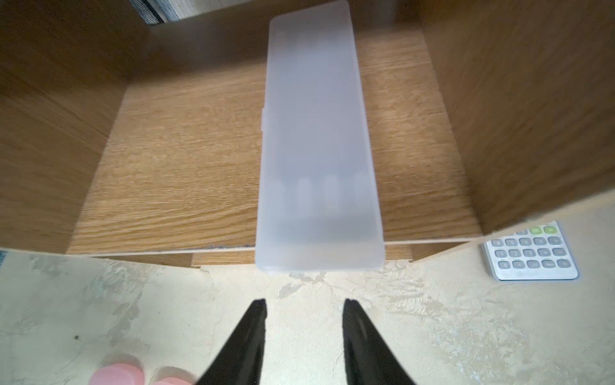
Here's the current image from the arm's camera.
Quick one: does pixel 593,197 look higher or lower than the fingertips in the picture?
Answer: higher
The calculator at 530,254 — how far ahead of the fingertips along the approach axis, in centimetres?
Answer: 13.0 cm
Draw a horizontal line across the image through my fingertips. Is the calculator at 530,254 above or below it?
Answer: above
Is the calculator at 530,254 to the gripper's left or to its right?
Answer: right
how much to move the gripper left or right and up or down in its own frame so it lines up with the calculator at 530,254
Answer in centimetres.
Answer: 25.8 cm to the right, 8.2 cm down
